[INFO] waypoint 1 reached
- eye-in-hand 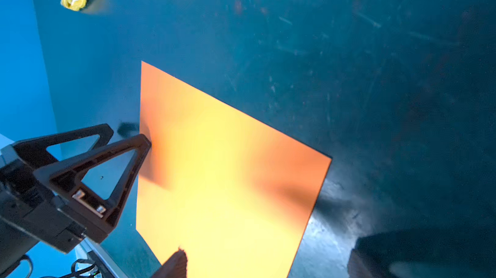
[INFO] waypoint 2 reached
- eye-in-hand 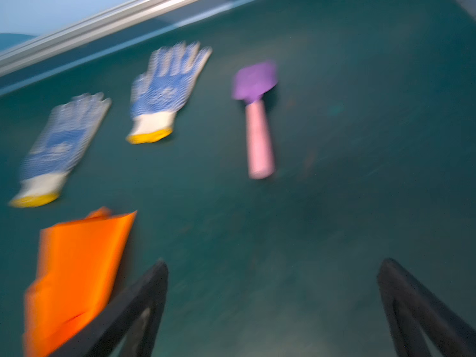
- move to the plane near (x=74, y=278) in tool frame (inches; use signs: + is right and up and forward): [-9.3, -6.5, 4.5]
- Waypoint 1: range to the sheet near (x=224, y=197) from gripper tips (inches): 2.4
